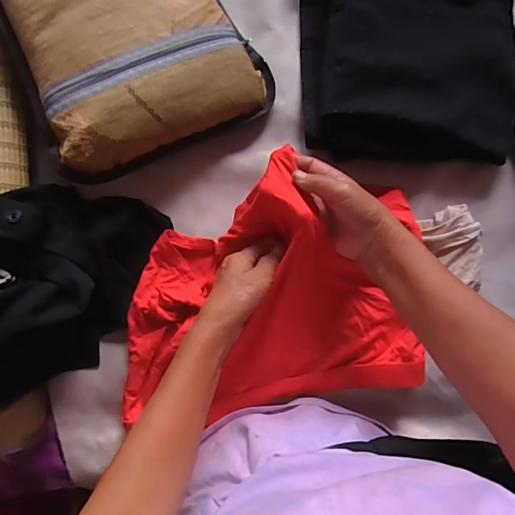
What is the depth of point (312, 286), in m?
0.373
